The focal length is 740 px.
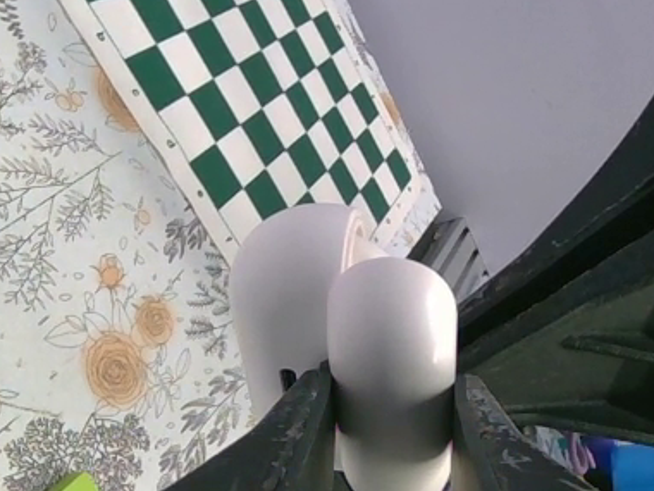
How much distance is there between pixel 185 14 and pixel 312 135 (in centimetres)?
14.8

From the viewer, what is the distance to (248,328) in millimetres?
153

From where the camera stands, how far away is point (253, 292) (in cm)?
14.9

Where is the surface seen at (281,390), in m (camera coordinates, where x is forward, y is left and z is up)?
(0.157, 0.009, -0.031)

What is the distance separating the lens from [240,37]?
59.5 centimetres

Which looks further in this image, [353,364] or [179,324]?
[179,324]

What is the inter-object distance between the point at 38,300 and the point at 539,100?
567 mm

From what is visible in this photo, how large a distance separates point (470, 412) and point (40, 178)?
347 mm

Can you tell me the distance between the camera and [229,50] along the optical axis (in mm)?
582

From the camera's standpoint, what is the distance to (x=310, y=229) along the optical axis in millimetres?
141

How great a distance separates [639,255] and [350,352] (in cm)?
7.6

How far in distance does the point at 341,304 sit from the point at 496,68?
0.703m

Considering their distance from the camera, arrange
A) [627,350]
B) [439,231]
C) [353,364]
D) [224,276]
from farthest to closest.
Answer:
[439,231] → [224,276] → [627,350] → [353,364]

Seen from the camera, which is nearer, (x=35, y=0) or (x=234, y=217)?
(x=35, y=0)

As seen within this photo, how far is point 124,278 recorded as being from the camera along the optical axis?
1.427ft

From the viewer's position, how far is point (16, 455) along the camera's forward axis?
1.151 ft

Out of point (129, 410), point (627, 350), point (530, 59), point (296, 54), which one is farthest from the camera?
point (530, 59)

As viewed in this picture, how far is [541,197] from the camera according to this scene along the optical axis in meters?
0.823

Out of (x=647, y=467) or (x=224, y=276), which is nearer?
(x=224, y=276)

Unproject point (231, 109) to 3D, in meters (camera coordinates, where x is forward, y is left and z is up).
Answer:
(0.560, 0.068, 0.099)

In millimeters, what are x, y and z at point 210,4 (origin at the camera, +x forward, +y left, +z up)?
(577, 85, 179)

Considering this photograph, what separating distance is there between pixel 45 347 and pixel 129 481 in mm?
84

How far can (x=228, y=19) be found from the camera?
1.939 ft
